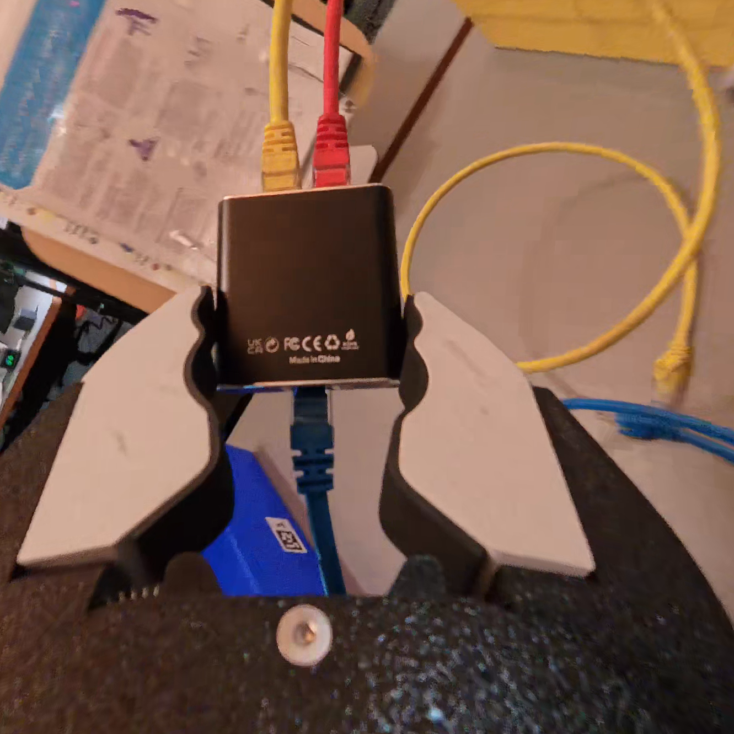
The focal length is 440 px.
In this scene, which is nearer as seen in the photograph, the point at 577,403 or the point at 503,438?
the point at 503,438

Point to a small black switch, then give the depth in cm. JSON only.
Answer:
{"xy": [309, 282], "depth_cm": 12.3}

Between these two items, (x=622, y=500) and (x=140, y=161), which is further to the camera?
(x=140, y=161)

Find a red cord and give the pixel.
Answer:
(332, 150)

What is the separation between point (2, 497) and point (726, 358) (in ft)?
1.109

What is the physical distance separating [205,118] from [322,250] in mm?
360

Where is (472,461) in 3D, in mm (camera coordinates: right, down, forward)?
(17, 15, 78)

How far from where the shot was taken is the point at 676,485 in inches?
11.13

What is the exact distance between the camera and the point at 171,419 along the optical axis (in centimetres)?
7.8

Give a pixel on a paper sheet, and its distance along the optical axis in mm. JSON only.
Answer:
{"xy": [37, 59], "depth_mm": 336}

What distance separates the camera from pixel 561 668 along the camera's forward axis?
0.053 metres

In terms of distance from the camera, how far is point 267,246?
124 millimetres

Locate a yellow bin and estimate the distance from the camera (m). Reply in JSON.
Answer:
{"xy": [551, 9], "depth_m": 0.345}

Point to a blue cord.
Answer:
(314,448)

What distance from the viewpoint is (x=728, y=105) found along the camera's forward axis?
31.2 cm

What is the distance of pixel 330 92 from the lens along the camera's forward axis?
0.137m

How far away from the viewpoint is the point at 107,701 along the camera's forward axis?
0.044 meters

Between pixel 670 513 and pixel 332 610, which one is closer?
pixel 332 610

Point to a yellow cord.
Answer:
[282,156]

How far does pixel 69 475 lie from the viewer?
6.7 cm

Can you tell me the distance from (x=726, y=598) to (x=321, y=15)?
1.704 ft

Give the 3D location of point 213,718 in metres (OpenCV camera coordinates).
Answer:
(-0.015, 0.034, 0.044)

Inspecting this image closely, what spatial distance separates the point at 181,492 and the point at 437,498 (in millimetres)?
39
